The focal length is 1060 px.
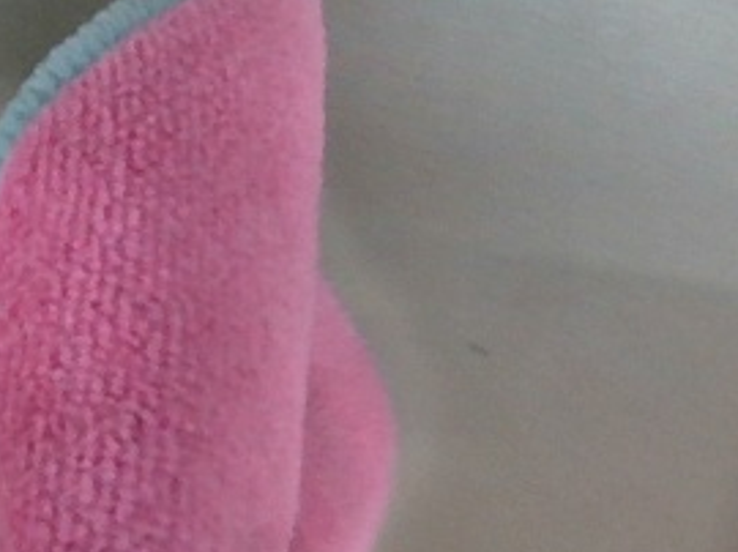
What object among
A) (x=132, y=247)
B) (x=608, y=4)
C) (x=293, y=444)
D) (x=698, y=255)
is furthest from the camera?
(x=698, y=255)

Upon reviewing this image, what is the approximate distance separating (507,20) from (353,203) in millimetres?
56

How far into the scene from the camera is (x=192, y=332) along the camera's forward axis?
0.134 m

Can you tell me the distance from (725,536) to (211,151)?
212 mm

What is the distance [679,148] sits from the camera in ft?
0.871

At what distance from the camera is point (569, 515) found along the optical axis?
0.294 meters

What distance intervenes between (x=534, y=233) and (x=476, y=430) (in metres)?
0.055

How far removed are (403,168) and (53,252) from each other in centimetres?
14.1

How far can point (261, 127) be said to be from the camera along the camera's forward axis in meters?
0.153

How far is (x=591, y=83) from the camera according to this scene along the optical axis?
10.20 inches

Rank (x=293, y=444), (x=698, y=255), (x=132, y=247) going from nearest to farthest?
(x=132, y=247)
(x=293, y=444)
(x=698, y=255)

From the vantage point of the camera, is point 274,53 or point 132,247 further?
point 274,53

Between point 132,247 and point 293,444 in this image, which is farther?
point 293,444

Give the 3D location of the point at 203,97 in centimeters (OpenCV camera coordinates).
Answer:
(-2.4, -2.5, 14.8)

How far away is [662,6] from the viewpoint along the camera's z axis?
0.255m

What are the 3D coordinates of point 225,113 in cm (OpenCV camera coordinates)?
(-2.1, -2.3, 14.9)

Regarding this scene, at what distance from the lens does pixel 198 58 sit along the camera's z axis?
0.495 feet

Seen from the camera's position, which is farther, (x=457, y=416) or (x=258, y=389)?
(x=457, y=416)

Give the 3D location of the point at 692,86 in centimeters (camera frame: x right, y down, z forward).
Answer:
(7.6, -4.5, 26.1)

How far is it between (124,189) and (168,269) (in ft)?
0.040

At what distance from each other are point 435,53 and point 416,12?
11 millimetres

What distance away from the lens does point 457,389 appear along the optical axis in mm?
281

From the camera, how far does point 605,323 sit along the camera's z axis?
10.94 inches
